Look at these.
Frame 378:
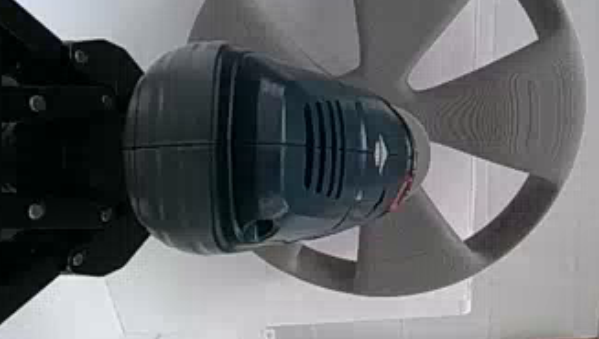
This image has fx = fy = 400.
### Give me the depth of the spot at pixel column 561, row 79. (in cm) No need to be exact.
24

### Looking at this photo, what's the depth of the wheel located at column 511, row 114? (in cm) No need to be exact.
25

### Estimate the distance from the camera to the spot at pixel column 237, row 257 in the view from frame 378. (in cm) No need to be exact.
42

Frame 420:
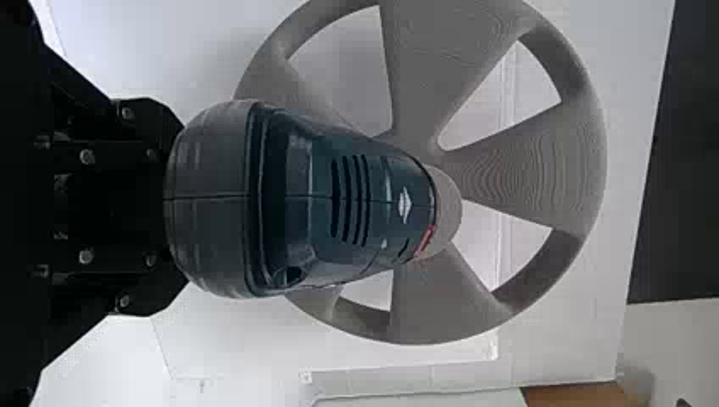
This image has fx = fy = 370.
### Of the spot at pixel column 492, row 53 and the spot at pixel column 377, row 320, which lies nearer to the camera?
spot at pixel column 492, row 53

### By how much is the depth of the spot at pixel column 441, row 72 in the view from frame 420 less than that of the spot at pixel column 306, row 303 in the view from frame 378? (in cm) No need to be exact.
19

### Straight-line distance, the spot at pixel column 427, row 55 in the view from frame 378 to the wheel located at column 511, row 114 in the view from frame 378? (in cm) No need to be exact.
10

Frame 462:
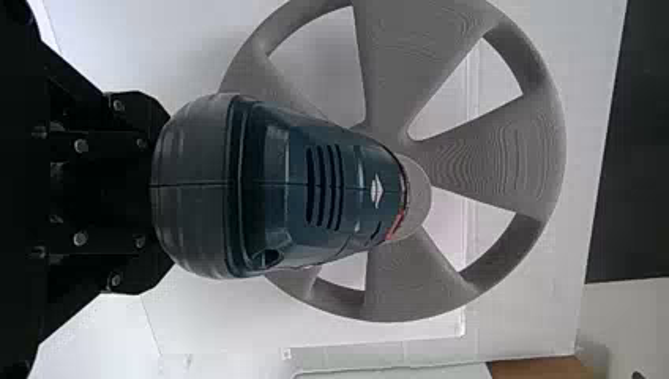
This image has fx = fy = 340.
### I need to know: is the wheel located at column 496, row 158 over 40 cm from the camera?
No.

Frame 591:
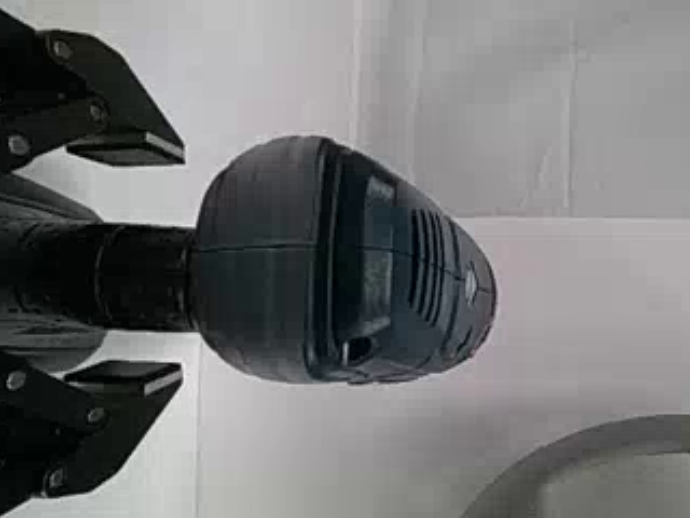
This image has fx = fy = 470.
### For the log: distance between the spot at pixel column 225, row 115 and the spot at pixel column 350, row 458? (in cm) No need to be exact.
71

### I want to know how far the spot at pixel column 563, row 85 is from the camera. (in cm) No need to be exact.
84

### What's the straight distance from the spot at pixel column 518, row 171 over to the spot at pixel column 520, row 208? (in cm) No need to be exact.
7

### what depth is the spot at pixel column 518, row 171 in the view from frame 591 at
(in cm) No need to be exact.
85

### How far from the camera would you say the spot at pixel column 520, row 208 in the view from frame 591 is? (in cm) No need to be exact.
85

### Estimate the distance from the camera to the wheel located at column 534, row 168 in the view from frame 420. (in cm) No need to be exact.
26

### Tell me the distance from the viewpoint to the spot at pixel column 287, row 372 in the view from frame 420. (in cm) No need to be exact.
44

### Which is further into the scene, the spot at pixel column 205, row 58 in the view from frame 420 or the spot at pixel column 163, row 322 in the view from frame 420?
spot at pixel column 163, row 322 in the view from frame 420

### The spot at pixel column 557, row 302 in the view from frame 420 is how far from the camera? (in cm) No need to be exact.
104

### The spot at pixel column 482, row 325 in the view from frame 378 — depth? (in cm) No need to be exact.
110

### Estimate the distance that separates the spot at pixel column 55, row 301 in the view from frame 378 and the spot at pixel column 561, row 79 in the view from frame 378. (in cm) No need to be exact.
44

